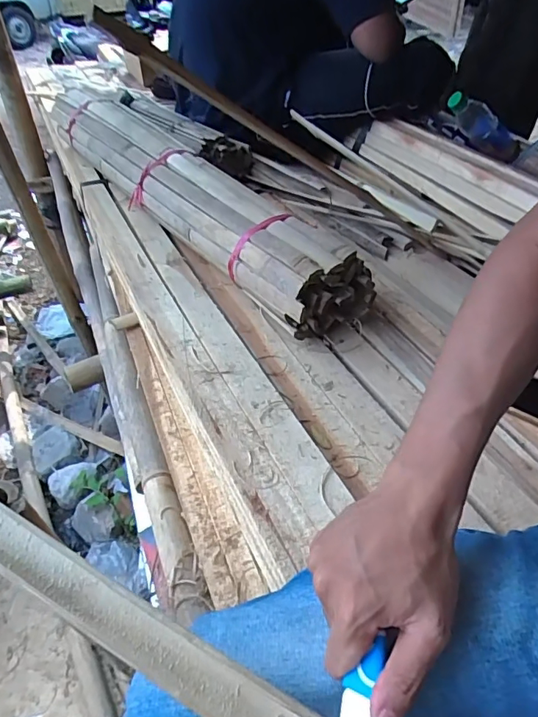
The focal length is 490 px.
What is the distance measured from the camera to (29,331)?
2.057m

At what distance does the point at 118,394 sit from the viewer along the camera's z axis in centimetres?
89.0

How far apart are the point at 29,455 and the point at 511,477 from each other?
1.452 m

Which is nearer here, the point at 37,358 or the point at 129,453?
the point at 129,453

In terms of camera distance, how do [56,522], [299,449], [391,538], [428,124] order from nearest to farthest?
[391,538] < [299,449] < [428,124] < [56,522]

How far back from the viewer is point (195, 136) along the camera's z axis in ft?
3.450

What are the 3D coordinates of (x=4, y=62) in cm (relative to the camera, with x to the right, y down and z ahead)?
(-82.4, -92.3, 152.2)

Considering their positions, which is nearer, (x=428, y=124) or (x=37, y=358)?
(x=428, y=124)

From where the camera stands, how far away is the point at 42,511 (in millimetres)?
1425

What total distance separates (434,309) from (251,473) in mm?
410

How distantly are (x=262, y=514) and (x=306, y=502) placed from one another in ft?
0.144

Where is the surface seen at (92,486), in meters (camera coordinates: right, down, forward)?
(-0.484, 0.351, 1.336)

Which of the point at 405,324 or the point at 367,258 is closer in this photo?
the point at 405,324

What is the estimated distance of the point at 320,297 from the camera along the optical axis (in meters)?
0.645

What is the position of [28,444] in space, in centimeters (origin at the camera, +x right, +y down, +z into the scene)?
(-77.8, 27.9, 157.8)

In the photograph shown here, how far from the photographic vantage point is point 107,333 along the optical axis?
1.005 meters

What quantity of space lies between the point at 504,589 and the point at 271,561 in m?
0.200

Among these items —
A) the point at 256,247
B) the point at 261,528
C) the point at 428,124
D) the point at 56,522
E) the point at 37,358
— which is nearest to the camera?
the point at 261,528

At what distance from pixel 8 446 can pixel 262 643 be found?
5.080 feet

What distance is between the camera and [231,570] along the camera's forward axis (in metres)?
0.521

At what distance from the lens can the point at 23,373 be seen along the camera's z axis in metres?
1.859

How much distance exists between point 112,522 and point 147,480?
722 millimetres

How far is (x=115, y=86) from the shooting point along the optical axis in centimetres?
191.0
